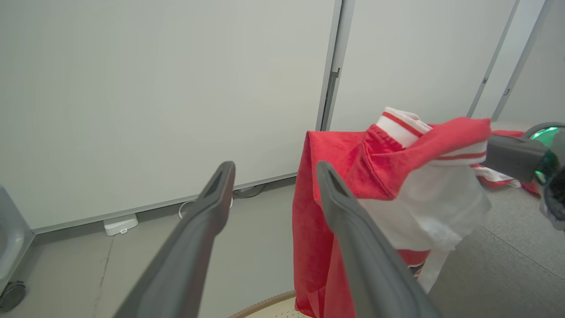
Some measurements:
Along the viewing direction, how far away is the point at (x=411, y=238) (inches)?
Close to 6.4 in.
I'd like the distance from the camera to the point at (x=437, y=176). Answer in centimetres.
I'd say 14.2 cm.
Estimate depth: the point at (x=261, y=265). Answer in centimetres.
Depth: 61.9 cm.
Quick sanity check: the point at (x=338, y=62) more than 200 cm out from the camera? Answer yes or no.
No.
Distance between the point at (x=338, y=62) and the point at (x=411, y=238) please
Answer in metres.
Around 0.722 m.
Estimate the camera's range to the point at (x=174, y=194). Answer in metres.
About 0.716 m.
